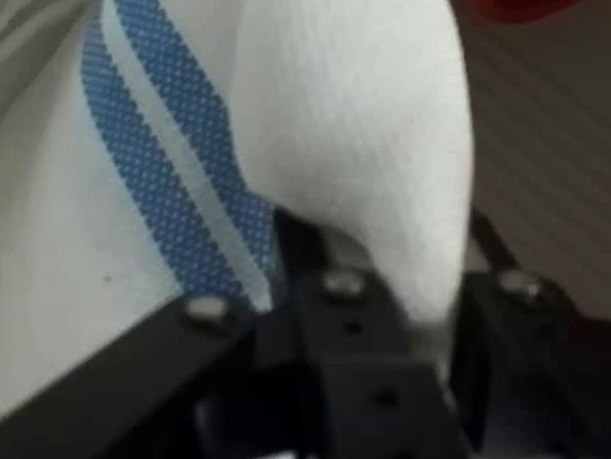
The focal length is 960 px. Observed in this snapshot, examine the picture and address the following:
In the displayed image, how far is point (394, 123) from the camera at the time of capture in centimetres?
14.5

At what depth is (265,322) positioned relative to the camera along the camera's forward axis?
4.97 inches

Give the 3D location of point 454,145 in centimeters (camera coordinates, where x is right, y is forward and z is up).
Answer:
(2.2, 14.7, 1.3)

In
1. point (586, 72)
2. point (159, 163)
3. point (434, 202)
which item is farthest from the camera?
point (586, 72)

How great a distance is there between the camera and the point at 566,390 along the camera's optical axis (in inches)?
4.23

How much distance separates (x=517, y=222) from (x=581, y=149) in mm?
48

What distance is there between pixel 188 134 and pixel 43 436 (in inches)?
3.49

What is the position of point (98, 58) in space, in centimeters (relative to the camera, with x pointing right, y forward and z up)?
(-4.1, 18.6, 3.4)

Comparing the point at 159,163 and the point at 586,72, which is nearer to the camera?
the point at 159,163

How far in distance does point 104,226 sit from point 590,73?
0.36m

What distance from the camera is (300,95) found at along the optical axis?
14.7cm

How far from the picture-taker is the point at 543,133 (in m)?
0.49

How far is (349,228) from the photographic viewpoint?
0.15 meters

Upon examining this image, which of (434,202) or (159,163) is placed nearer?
(434,202)

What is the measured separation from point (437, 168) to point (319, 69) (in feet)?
0.07

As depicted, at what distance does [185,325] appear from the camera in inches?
4.61

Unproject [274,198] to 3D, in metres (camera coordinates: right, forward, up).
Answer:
(-0.005, 0.156, 0.005)

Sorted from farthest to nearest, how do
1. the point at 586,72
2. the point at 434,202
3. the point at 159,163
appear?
1. the point at 586,72
2. the point at 159,163
3. the point at 434,202

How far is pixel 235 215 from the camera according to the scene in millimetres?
172

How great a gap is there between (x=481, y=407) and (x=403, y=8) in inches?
2.36

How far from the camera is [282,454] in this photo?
129 mm
